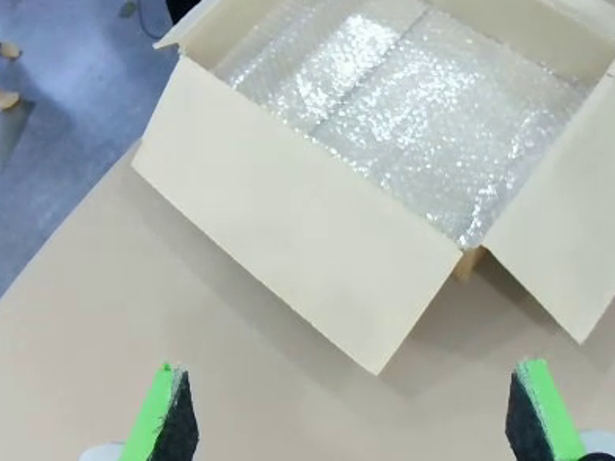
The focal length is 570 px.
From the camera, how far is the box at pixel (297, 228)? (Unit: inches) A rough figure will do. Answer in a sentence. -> Measured from the camera, the box at pixel (297, 228) is 19 in away.
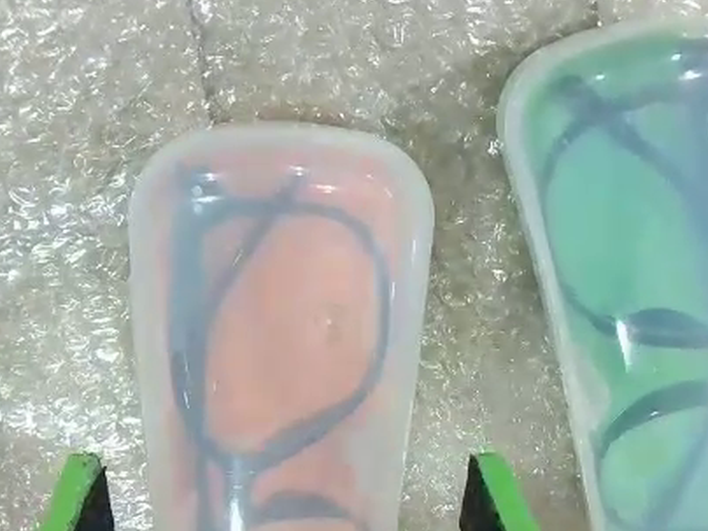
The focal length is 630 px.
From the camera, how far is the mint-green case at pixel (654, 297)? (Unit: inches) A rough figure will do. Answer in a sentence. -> Measured from the camera, the mint-green case at pixel (654, 297) is 5 in away.
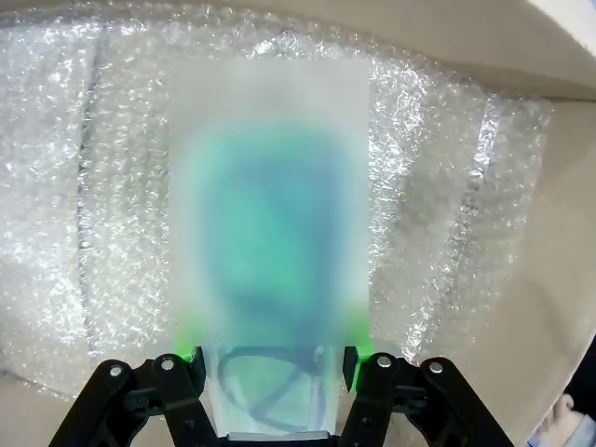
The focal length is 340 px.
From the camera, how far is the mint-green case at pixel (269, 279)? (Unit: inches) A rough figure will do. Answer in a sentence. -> Measured from the camera, the mint-green case at pixel (269, 279) is 4 in away.
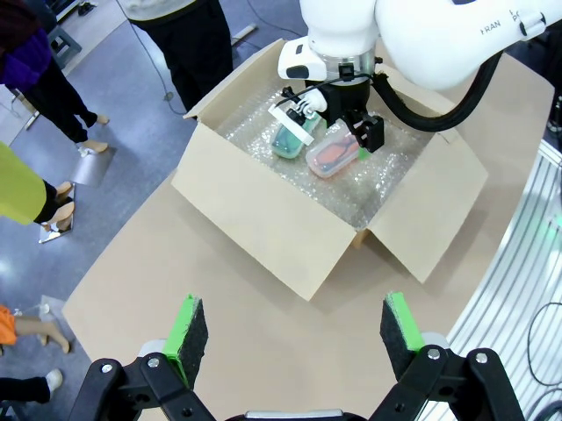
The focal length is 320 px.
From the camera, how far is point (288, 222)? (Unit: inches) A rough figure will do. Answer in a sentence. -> Measured from the camera, point (288, 222) is 18 in away.
